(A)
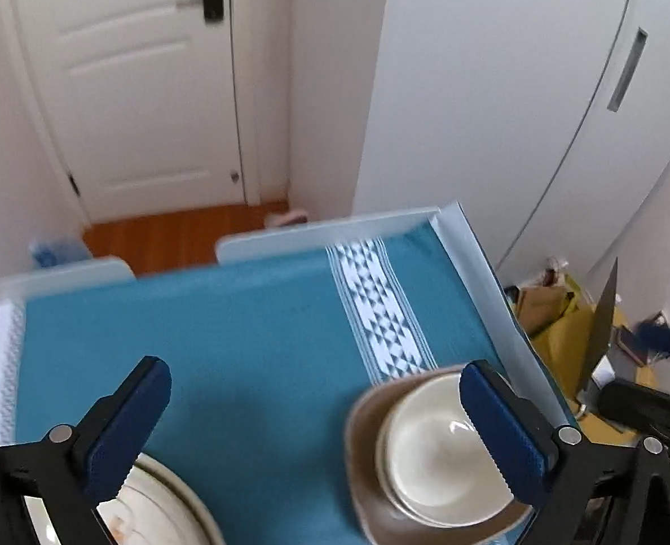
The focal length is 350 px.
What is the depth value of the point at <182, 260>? Approx. 1311 mm
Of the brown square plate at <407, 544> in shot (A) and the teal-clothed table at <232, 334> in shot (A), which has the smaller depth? The brown square plate
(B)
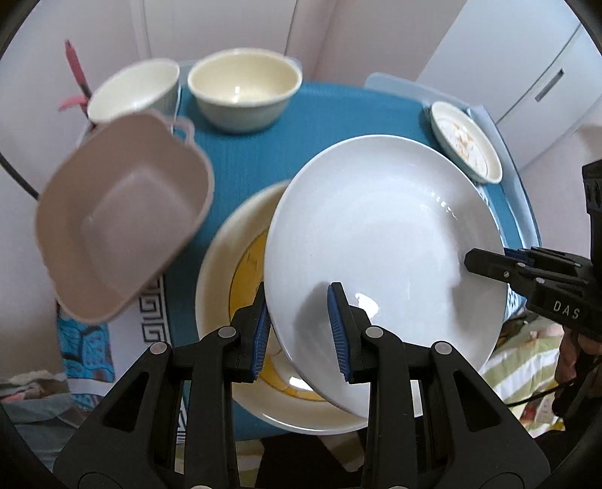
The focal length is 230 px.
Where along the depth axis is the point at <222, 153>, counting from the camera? Approx. 257 mm
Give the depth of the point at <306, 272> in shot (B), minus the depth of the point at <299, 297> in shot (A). -250 mm
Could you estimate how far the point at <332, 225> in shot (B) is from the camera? Approx. 145 mm
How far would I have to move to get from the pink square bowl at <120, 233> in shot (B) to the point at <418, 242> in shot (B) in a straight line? Approx. 287 mm
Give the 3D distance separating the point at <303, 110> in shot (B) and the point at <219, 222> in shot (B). Approx. 207 mm
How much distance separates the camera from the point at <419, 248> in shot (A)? Approx. 432 mm
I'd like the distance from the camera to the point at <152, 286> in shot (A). Approx. 354 mm
